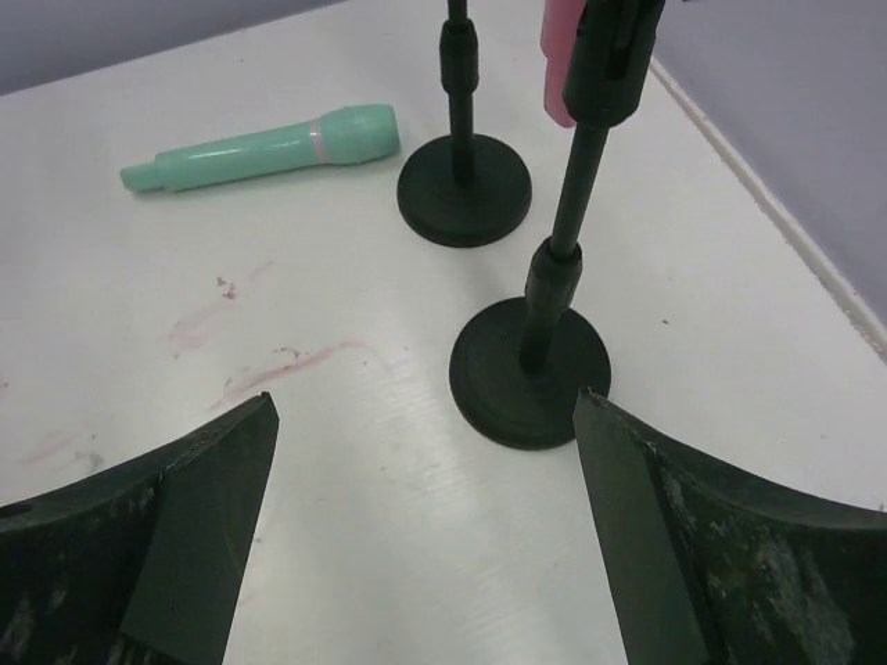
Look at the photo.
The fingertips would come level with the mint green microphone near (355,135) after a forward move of 0.33m.
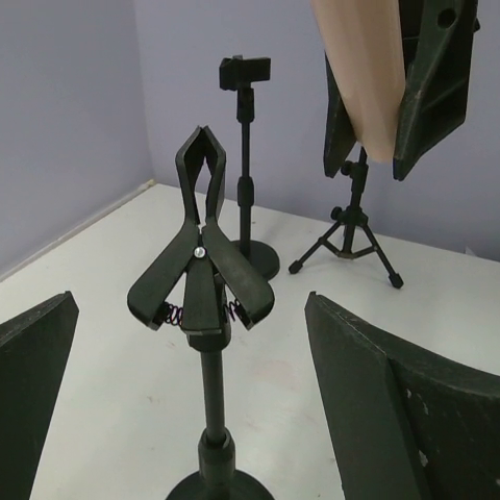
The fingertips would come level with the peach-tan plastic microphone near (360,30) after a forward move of 0.10m.
